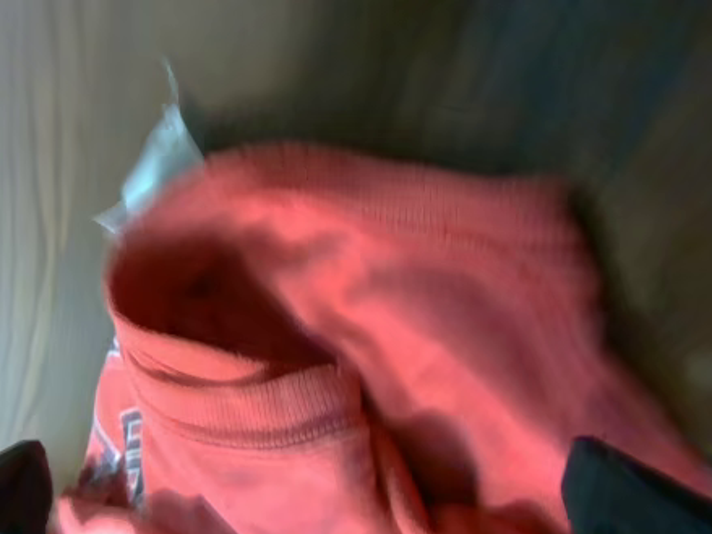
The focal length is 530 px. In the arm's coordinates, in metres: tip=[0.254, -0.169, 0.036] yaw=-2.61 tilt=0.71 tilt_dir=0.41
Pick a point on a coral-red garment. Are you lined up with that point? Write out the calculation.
Coral-red garment: pixel (370, 370)
Going straight down, the gripper lands at: (427, 383)
Error right in the image: about -0.015 m
Error up in the image: about 0.000 m
Image right, in the arm's axes = (cos(yaw), sin(yaw)) = (cos(-2.61), sin(-2.61)) = (-0.862, -0.507)
Image up, in the arm's axes = (-sin(yaw), cos(yaw)) = (0.507, -0.862)
Move = error right * image right + error up * image up = -0.015 * (-0.862, -0.507) + 0.000 * (0.507, -0.862) = (0.013, 0.008) m
Target = tip + move = (0.254, -0.169) + (0.013, 0.008) = (0.267, -0.161) m
Distance to move = sqrt(0.013^2 + 0.008^2) = 0.015 m
Lined up (within 0.02 m)? 0.015 < 0.02, so yes
